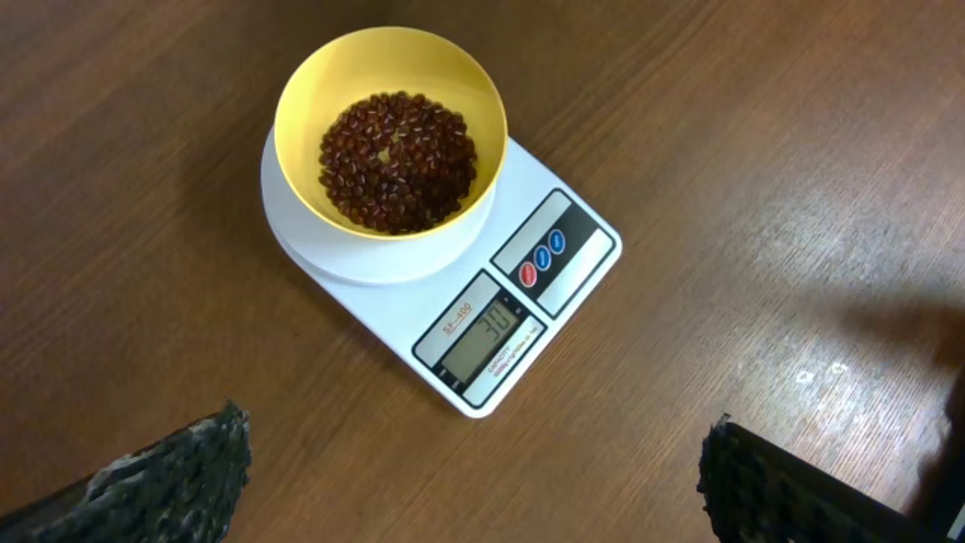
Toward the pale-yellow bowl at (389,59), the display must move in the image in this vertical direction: up.
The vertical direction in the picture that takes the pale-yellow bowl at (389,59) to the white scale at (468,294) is down.
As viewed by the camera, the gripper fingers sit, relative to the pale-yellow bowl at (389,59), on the right.
